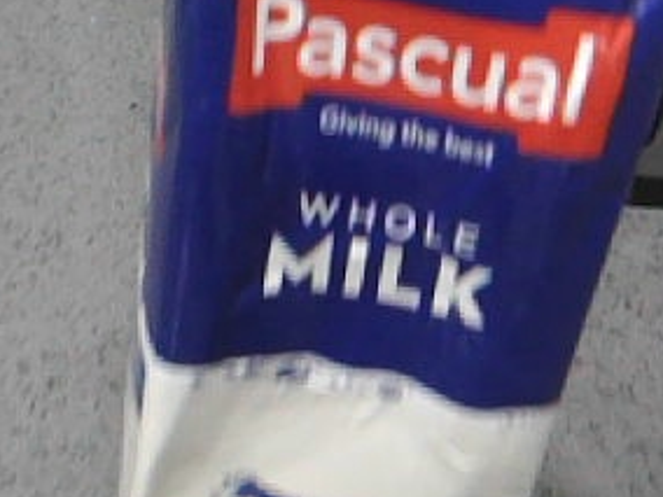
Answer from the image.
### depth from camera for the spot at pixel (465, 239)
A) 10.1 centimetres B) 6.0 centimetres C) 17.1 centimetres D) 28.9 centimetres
C

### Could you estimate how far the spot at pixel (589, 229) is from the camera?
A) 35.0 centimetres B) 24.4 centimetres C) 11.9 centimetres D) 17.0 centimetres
D

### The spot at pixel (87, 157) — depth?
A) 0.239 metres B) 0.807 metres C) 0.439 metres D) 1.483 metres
C

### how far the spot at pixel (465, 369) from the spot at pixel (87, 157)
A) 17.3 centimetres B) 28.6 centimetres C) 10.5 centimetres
B

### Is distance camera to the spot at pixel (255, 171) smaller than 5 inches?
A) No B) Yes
A

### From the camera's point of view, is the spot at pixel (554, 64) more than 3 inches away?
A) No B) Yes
B

